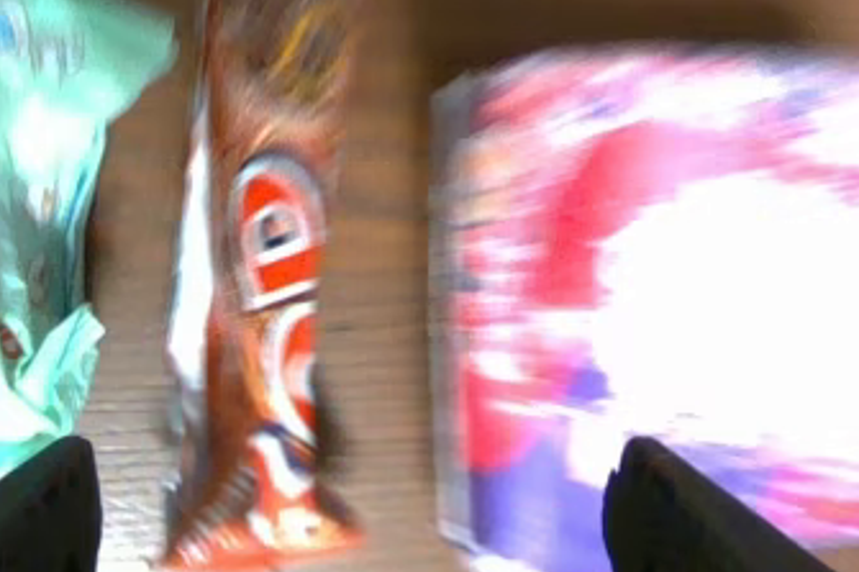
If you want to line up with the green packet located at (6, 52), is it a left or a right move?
left

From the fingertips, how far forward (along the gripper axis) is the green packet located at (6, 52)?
0.097 m

